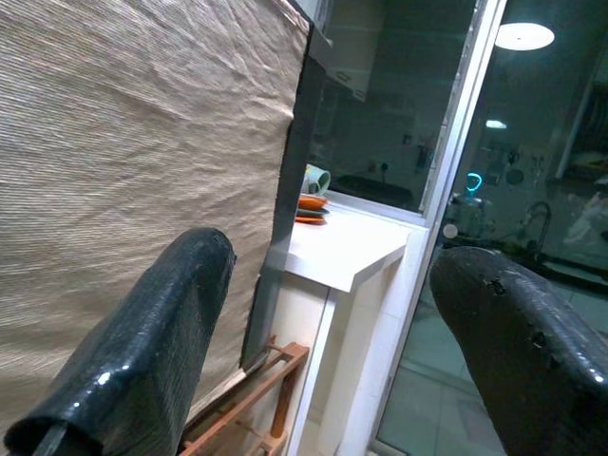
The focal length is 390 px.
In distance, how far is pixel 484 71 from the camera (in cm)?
103.1

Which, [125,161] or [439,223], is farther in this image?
[439,223]

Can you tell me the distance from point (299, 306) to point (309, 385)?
14.4 cm

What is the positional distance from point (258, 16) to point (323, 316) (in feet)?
1.623

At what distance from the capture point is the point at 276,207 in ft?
1.547

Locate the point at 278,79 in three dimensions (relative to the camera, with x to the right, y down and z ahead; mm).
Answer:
(-28, -148, 396)

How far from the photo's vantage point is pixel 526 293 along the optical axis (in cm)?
6.9

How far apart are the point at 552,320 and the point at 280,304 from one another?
2.194 feet

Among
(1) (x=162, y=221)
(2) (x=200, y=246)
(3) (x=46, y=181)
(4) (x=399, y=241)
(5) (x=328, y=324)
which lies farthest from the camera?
(4) (x=399, y=241)

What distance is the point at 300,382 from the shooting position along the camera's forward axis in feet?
2.280

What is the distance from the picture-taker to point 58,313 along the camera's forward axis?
9.50 inches

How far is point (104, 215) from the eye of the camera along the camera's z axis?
25.2 cm

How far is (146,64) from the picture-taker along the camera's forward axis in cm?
24.9

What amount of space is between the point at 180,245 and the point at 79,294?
204mm

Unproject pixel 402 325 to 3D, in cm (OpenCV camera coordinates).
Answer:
(27.2, 28.8, 109.5)

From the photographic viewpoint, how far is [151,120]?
26.4 centimetres

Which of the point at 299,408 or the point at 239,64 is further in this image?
the point at 299,408
